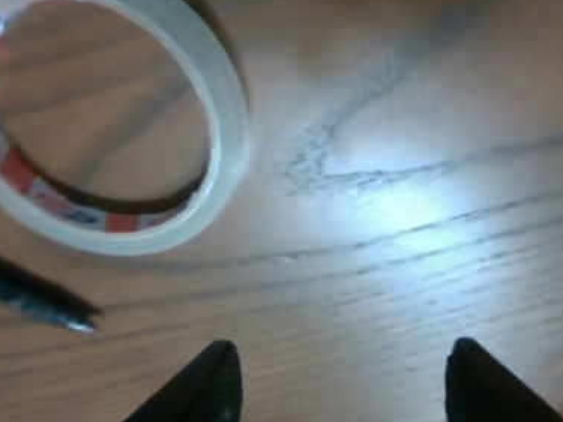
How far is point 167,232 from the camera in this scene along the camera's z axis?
0.183 meters

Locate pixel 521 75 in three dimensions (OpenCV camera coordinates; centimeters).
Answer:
(7.2, -4.1, 13.7)

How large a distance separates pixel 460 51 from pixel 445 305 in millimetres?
96

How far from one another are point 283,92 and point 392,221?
5.8cm

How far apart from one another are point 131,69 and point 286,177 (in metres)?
0.059

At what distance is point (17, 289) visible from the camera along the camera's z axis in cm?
20.5

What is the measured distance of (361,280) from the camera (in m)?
0.183

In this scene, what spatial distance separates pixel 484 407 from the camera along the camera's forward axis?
0.230 ft

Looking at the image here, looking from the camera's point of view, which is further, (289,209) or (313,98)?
(289,209)

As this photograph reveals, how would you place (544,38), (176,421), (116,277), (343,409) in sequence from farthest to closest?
(343,409)
(116,277)
(544,38)
(176,421)

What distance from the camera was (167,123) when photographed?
16.3cm

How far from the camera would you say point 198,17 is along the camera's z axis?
145mm

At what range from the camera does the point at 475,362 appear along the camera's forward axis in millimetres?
77

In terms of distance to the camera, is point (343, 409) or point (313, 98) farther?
point (343, 409)

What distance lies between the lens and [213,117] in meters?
0.155

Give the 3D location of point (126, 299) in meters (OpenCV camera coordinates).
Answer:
(-0.061, 0.035, 0.204)

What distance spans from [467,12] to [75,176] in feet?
0.459

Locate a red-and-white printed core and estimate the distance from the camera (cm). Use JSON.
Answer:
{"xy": [84, 111], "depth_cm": 16.6}
